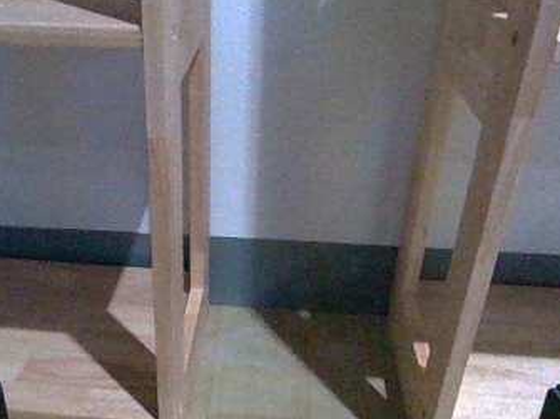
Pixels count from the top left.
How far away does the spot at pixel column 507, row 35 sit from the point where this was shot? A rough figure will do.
roughly 54 cm
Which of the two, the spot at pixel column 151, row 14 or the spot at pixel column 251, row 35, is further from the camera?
the spot at pixel column 251, row 35
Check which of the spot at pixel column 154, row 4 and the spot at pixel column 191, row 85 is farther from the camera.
the spot at pixel column 191, row 85
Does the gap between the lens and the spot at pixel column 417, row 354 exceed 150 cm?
no
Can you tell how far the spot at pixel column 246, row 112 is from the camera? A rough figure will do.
roughly 82 cm
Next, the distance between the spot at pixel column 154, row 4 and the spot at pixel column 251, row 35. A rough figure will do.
roughly 31 cm
